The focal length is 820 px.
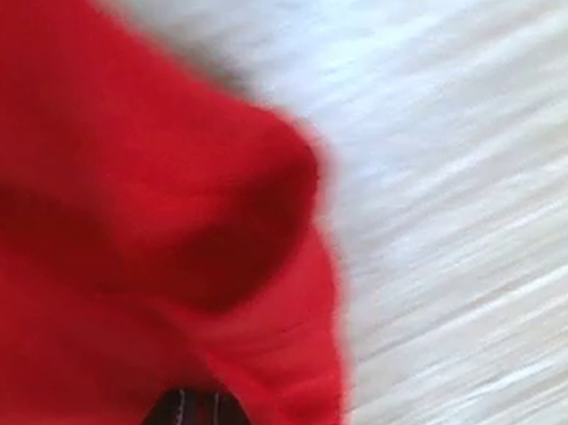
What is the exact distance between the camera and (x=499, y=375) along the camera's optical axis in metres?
0.173

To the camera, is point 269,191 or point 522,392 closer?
point 269,191

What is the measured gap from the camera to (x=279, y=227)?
13.0 cm

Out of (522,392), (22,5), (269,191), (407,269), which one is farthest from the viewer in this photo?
(522,392)

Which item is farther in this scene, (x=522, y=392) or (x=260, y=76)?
(x=522, y=392)

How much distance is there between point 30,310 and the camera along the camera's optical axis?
0.127 m

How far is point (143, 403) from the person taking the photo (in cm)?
13.8

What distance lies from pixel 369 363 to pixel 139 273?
5.5 cm

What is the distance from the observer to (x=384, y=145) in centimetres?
14.0

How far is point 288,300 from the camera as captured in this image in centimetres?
13.4

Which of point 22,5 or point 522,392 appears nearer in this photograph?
point 22,5

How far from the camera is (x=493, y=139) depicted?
0.479ft

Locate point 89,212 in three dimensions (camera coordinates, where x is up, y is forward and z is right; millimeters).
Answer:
(0, 121, -29)

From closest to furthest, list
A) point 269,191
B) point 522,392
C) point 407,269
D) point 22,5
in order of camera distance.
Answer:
1. point 22,5
2. point 269,191
3. point 407,269
4. point 522,392

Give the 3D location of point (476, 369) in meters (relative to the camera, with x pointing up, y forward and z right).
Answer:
(-0.032, 0.170, 0.039)

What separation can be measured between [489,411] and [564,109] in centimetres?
6.7

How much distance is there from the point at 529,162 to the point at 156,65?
0.071 metres

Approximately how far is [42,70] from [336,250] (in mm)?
59

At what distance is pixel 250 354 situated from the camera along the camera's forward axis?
0.455 ft

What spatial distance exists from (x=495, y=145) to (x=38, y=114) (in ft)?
0.254

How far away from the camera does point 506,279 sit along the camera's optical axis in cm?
16.1

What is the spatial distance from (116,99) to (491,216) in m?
0.074

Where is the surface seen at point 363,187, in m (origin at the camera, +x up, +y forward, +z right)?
(0.004, 0.142, 0.013)
